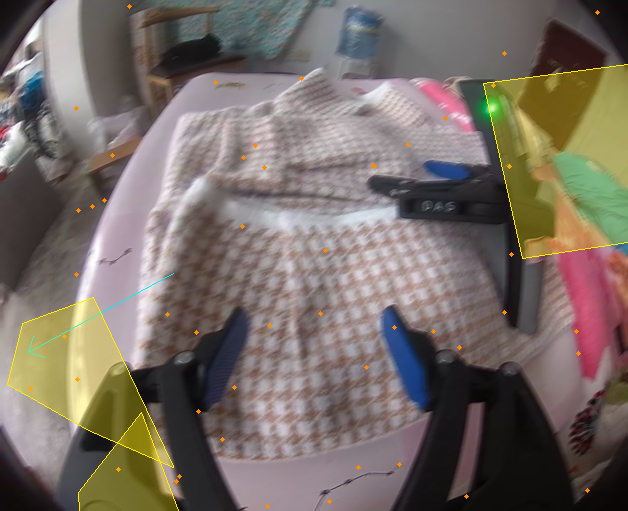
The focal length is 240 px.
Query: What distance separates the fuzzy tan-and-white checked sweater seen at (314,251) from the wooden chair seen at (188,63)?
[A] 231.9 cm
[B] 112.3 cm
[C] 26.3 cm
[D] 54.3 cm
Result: B
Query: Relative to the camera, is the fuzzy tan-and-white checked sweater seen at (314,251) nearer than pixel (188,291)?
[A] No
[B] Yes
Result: A
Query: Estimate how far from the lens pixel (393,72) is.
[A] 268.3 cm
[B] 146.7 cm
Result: B
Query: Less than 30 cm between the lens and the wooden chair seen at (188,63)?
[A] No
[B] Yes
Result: A
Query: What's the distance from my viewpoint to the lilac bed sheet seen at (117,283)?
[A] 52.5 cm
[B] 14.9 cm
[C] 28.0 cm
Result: B
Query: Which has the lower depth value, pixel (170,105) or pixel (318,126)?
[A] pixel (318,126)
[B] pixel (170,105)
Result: A
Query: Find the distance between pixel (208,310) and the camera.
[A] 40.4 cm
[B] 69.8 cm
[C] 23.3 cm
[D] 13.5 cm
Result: D
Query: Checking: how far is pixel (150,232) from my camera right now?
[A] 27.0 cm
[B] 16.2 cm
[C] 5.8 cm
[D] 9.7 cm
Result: B
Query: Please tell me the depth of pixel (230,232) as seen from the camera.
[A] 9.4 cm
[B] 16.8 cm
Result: B
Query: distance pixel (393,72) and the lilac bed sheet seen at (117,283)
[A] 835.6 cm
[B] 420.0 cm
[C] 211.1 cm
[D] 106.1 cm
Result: C
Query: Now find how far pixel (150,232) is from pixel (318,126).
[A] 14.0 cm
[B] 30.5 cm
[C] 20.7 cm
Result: C
